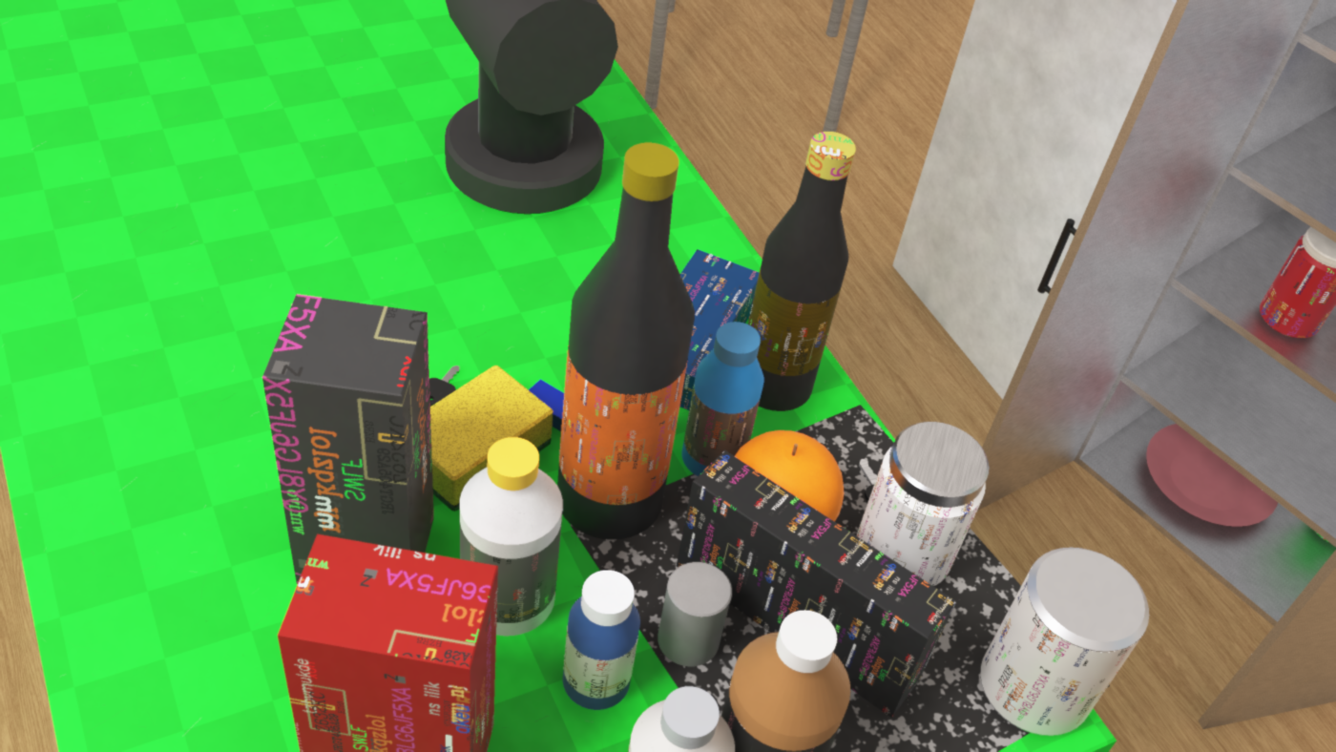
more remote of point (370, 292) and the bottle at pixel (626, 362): Point (370, 292).
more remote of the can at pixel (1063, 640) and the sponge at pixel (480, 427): The sponge.
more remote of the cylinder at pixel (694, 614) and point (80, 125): Point (80, 125).
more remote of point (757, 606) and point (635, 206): Point (757, 606).
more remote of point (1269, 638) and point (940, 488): Point (1269, 638).
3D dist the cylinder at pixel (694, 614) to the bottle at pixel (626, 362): 6.4 inches.
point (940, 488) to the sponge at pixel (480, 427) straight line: 12.5 inches.
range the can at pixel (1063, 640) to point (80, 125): 36.2 inches.
